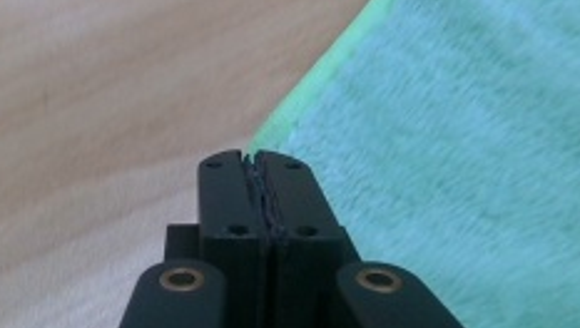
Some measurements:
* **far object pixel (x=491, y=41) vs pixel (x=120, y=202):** pixel (x=491, y=41)
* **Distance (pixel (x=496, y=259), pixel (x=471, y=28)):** 8 centimetres
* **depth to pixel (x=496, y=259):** 12 centimetres
